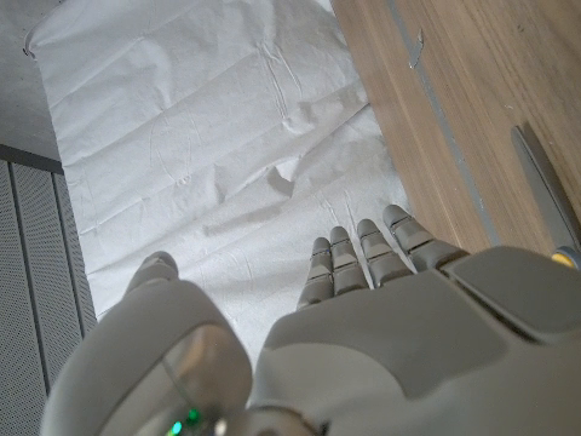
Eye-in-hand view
Prompt: Tell me the distance between the camera and the scissors at pixel (545,198). Give it in centimeters. Roughly is fine.
Response: 20 centimetres

Prompt: how far away is pixel (403,160) from the camera in this shot
Give it in centimeters. Roughly is fine.
Response: 52 centimetres

Prompt: please estimate depth for pixel (218,165)
Give it in centimeters. Roughly is fine.
Response: 70 centimetres

Prompt: Range to pixel (229,141)? Give it in centimeters. Roughly is fine.
Response: 69 centimetres

Prompt: Pixel (340,55) and pixel (471,178): which is further from the camera?
Response: pixel (340,55)

